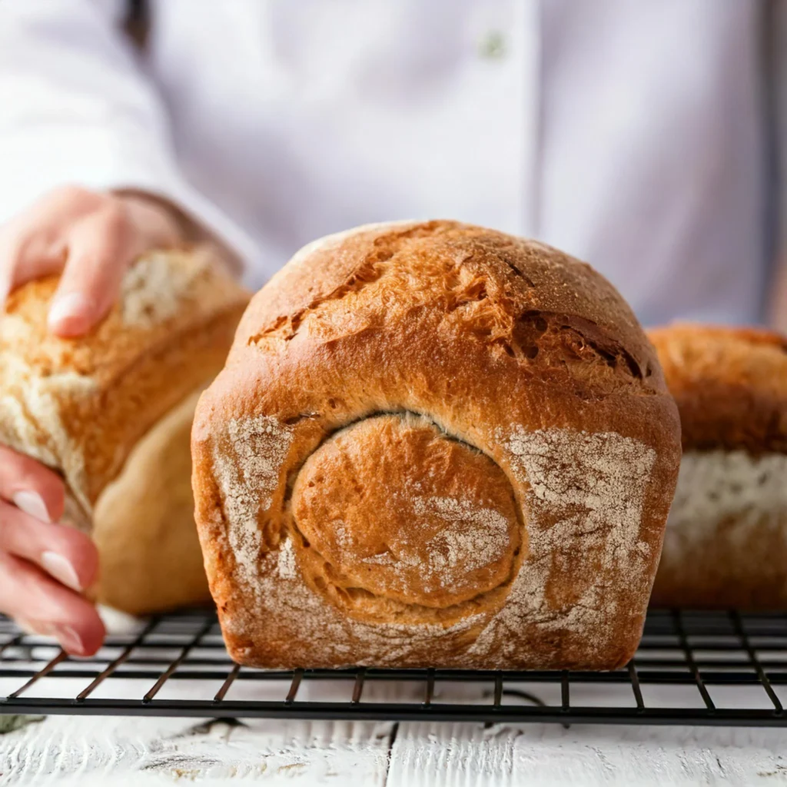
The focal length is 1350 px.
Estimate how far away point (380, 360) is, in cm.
31.3
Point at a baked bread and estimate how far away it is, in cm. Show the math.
Pixel: (436, 457)
Opposite edges: (196, 485), (676, 430)
Size in pixels = √((676 − 196)² + (485 − 430)²) = 483 px
True size ≈ 11.5 cm
Distance = focal length × true size ÷ size in pixels = 1350 × 11.5 ÷ 483 = 32.1 cm
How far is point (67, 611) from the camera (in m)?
0.361
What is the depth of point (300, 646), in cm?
33.5
